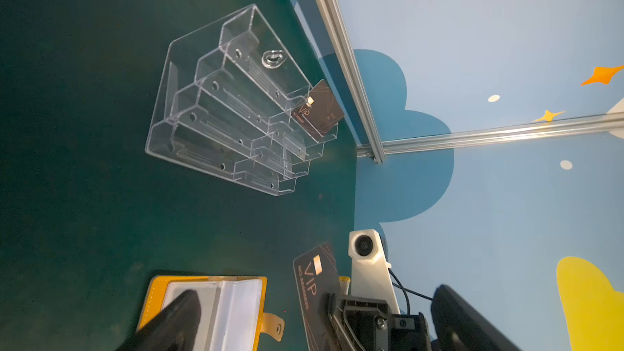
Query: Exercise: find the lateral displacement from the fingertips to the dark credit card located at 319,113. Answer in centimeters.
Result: My estimate is 1cm right.
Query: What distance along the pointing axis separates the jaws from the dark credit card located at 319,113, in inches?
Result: That'd be 9in.
